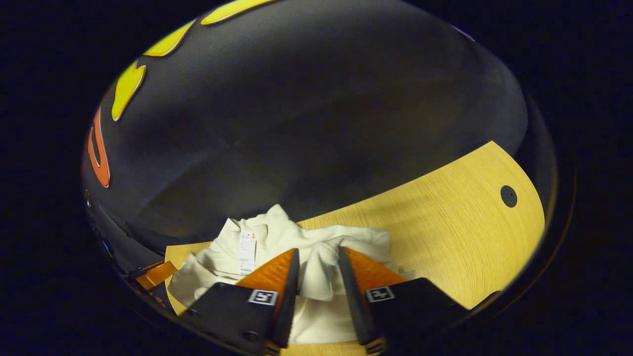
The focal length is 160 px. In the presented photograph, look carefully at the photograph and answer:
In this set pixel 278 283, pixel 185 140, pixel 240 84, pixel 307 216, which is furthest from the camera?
pixel 307 216

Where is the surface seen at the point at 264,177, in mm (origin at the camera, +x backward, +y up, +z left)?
(-290, 11, 100)

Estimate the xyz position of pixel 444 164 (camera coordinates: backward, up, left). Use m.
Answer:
(-0.330, 0.056, -0.350)

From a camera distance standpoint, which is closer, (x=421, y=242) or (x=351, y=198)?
(x=421, y=242)

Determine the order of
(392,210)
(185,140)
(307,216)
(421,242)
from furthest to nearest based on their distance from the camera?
(307,216) → (392,210) → (421,242) → (185,140)

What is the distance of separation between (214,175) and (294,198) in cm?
17.9

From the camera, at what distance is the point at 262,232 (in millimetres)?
343

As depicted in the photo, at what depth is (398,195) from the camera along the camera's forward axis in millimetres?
331

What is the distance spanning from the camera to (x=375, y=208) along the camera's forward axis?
13.01 inches

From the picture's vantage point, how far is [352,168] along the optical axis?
11.68 inches

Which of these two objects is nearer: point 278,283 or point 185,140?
point 278,283

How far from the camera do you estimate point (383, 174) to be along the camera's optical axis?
12.60 inches

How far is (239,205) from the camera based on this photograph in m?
0.336

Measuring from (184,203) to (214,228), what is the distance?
13.0 cm

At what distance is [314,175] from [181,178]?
297 mm

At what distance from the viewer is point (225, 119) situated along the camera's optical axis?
0.195m

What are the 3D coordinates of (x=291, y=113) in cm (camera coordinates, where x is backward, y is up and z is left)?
(-20.8, 11.4, 3.7)

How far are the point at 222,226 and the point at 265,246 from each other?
0.168 m

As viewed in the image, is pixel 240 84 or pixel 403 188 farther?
pixel 403 188

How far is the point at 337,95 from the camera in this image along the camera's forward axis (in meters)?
0.195

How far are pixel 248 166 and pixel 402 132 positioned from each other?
0.294 m

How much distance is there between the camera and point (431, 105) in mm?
209

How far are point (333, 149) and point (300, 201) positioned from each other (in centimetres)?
15.4
